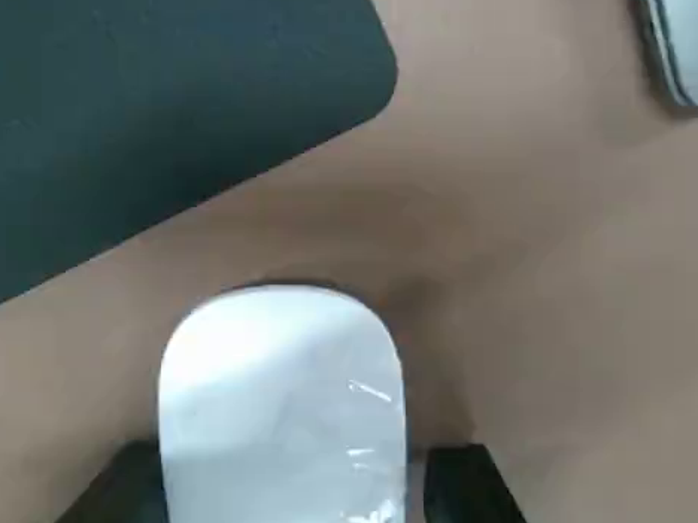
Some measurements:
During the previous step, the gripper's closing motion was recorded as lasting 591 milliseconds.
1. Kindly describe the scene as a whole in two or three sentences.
A glossy white object with a rounded end, resembling a computer mouse, appears at the bottom between two dark gripper fingers. Behind it is a plain tan or brown surface, with a dark blue-green flat panel with a rounded corner at the upper left. Part of a pale object with a metallic-looking edge is visible at the upper right.
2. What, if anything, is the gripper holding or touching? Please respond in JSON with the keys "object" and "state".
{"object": "white rounded object resembling a computer mouse", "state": "positioned between the gripper fingers and apparently held"}
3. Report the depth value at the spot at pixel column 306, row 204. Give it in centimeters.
approx. 13.8 cm
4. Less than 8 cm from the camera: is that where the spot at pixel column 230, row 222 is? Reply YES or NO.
NO
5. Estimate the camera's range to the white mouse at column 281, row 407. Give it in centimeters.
approx. 13.5 cm
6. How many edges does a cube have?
Twelve edges.
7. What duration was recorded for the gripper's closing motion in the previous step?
The recorded duration was 591 milliseconds.
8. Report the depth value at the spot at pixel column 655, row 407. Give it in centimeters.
approx. 15.8 cm
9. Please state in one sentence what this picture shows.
The picture shows a smooth, white, rounded object resembling a computer mouse between two dark gripper fingers, above a tan surface with a dark flat panel nearby.
